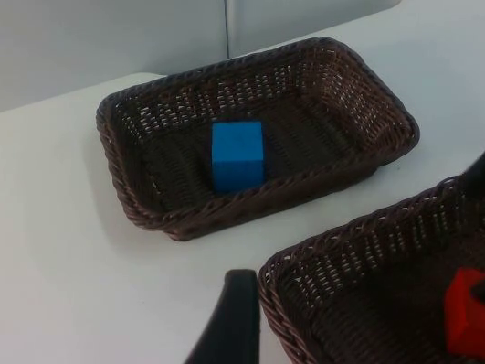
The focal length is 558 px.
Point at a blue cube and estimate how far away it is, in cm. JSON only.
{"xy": [237, 156], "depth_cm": 52.9}
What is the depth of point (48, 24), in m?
0.642
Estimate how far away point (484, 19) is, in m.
0.774
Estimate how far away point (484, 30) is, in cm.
75.6
